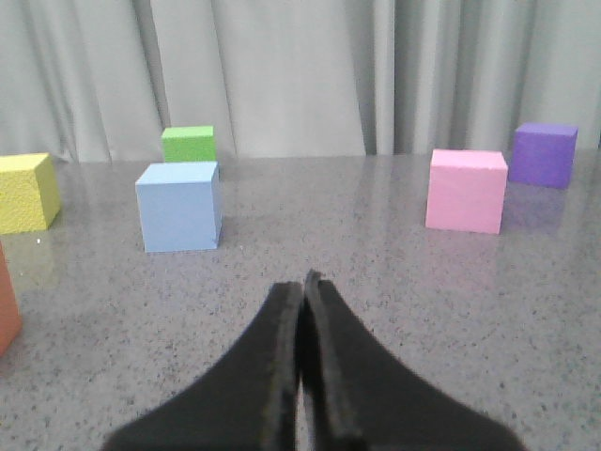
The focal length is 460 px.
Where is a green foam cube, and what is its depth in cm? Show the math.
Location: (188, 144)
Opposite edges: (162, 145), (215, 143)
Size in the image = sqrt((215 - 162)^2 + (145 - 143)^2) = 53 px
Physical size: about 6.1 cm
Depth = focal length * physical size / size in the image = 460 * 6.1 / 53 = 52.9 cm
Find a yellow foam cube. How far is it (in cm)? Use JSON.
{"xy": [25, 191], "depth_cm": 42.9}
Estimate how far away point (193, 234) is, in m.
0.388
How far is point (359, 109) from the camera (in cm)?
69.3
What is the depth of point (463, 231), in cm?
41.7
